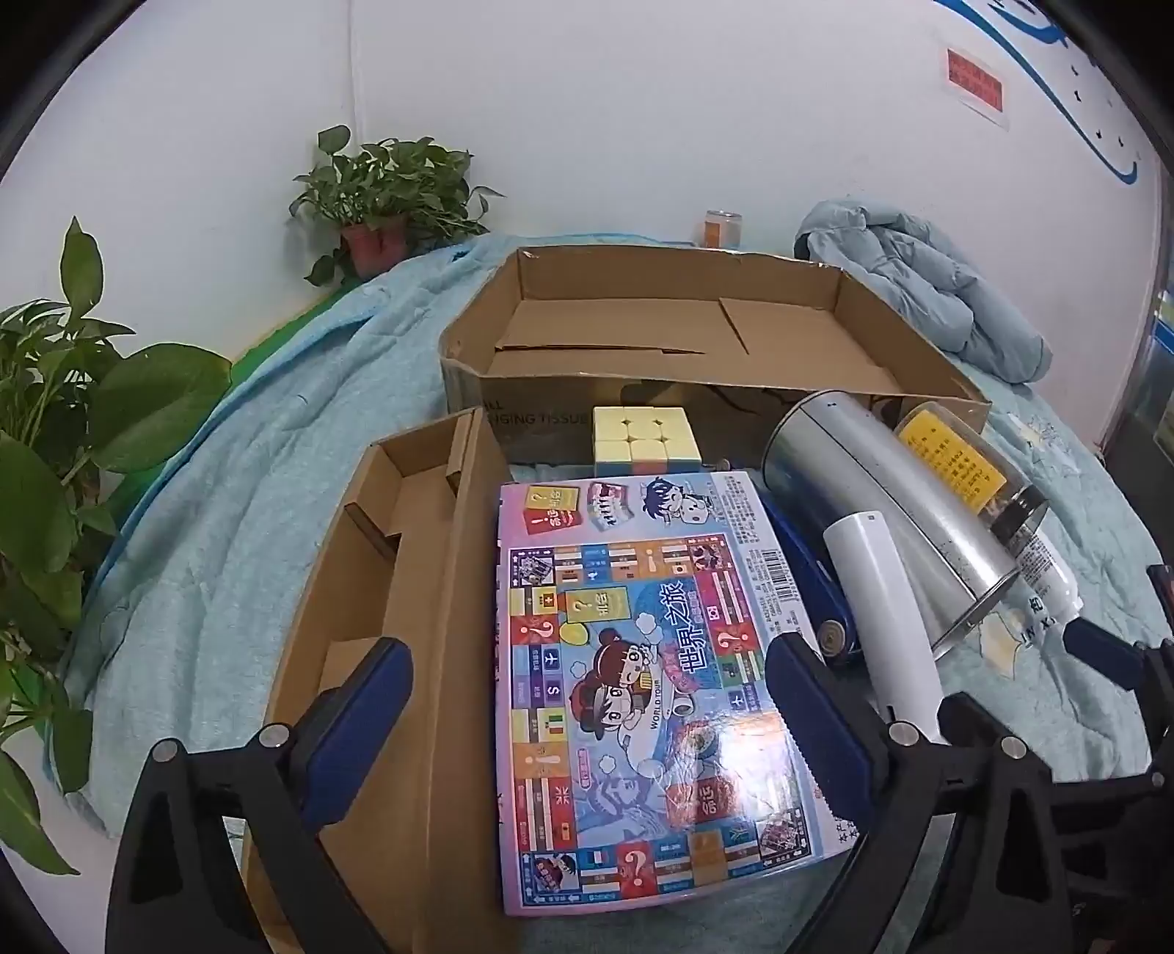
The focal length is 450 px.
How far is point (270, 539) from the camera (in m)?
0.290
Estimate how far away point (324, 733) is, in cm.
6.9
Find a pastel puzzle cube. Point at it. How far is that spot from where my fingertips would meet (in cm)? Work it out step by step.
Where the fingertips would meet: at (586, 626), depth ≈ 13.1 cm
Pastel puzzle cube: at (633, 439), depth ≈ 27.0 cm
Forward = object depth − fingertip depth = 27.0 − 13.1 = 13.9 cm
Right of the fingertips ≈ 2.8 cm
Down from the fingertips ≈ -7.7 cm
Distance = √(forward² + right² + down²) = √(13.9² + 2.8² + (-7.7)²) = 16.1 cm
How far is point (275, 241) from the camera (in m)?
0.658
